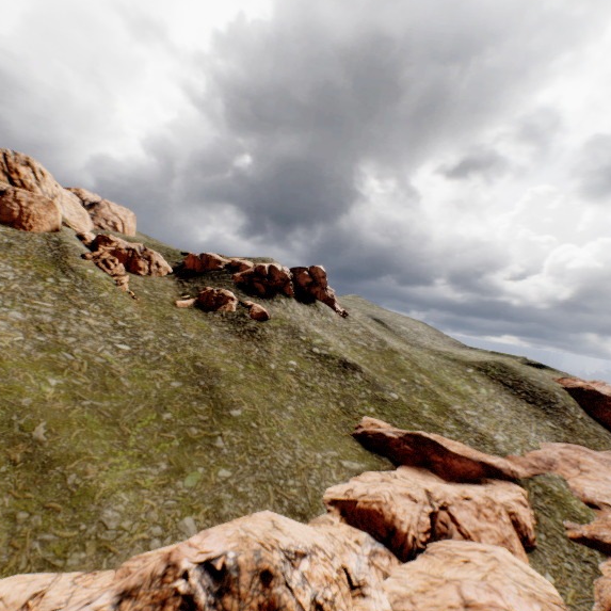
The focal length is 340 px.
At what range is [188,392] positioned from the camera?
3445 cm

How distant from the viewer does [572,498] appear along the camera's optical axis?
36.2 m

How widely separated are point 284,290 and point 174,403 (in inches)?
1370

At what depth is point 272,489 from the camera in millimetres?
26476

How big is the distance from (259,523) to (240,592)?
4029 millimetres

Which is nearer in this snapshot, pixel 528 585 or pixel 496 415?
pixel 528 585

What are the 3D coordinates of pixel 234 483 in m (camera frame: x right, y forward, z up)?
(-5.38, 25.99, -13.47)

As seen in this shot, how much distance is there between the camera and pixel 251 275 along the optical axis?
6232 centimetres

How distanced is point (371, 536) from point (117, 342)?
3142cm

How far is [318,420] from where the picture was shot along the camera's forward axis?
123 ft

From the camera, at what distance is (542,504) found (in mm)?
34170

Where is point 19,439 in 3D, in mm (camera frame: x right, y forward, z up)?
(-19175, 23149, -9049)

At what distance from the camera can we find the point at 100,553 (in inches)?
753

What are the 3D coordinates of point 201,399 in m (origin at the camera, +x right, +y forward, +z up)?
(-10.33, 33.99, -9.33)

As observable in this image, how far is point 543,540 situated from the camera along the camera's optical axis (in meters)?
30.4

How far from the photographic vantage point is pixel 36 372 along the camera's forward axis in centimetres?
2841

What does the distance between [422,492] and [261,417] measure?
15560 mm

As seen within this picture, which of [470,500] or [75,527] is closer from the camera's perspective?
[75,527]

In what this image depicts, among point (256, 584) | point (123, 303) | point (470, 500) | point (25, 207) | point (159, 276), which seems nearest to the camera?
point (256, 584)

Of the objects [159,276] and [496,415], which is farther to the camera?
[159,276]

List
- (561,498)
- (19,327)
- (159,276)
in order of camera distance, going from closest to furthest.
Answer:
(19,327)
(561,498)
(159,276)

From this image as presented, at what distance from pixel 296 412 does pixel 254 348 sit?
12837 millimetres

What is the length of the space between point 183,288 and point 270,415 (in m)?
33.4
